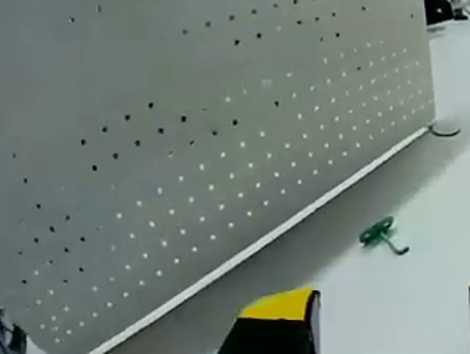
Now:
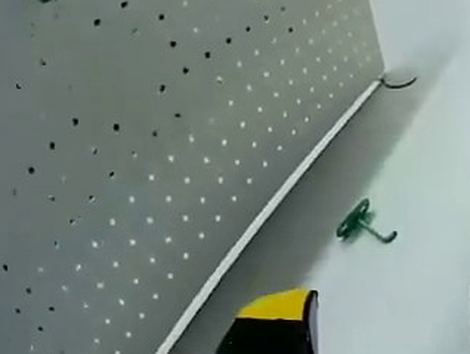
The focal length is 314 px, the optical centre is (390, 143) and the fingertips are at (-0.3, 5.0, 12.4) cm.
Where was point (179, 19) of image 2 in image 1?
[272, 41]
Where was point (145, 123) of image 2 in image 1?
[209, 121]
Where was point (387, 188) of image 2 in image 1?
[412, 214]
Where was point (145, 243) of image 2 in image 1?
[181, 216]
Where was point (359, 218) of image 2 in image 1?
[381, 231]
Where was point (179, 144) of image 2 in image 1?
[232, 146]
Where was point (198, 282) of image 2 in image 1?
[216, 261]
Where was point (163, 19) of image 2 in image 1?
[260, 38]
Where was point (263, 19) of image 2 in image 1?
[338, 55]
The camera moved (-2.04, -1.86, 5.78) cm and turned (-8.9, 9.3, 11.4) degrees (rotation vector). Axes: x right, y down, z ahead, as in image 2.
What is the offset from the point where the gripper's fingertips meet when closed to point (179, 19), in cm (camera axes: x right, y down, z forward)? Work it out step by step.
In image 1: (272, 41)
Lens distortion: too large to triangulate
Estimated depth ≈ 19.8 cm
Right of the camera ≈ -17.2 cm
Down from the camera ≈ -10.0 cm
From the fingertips = (right, down, depth) − fingertips = (-17.2, -10.0, 19.8) − (-0.3, 5.0, 12.4) = (-16.9, -15.0, 7.4) cm
If I closed now, would that point be between the fingertips? no
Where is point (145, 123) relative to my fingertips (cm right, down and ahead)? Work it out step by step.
In image 1: (209, 121)
Lens distortion: too large to triangulate
Estimated depth ≈ 18.8 cm
Right of the camera ≈ -19.0 cm
Down from the camera ≈ -1.5 cm
From the fingertips = (right, down, depth) − fingertips = (-19.0, -1.5, 18.8) − (-0.3, 5.0, 12.4) = (-18.7, -6.5, 6.4) cm
If I closed now, would that point be between the fingertips? no
